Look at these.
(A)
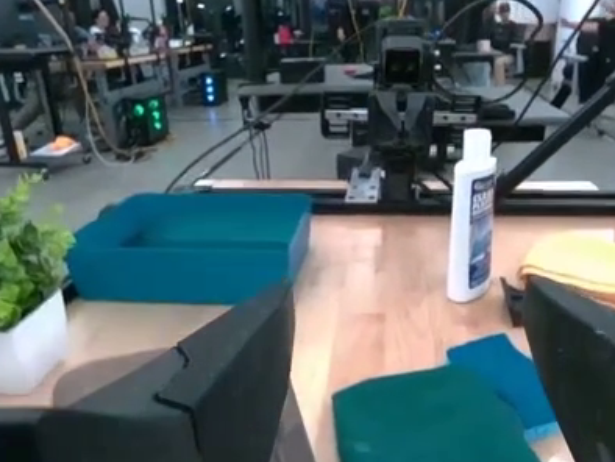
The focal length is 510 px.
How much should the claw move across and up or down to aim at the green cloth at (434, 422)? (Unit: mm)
right: 41mm / down: 202mm
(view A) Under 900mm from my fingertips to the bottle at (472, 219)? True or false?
true
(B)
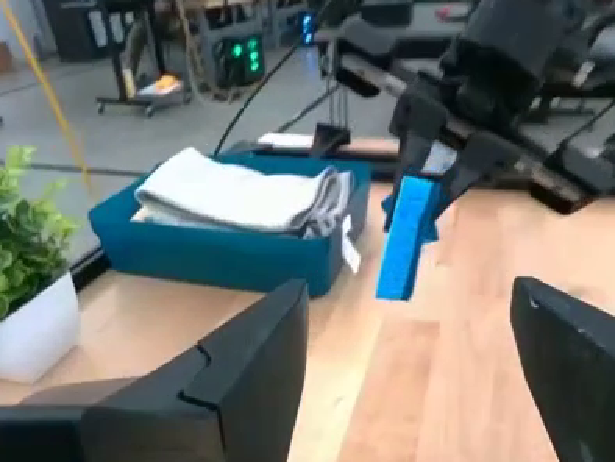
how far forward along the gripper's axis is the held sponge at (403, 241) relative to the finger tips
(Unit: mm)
129mm
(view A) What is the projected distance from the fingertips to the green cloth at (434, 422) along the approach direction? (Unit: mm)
180mm
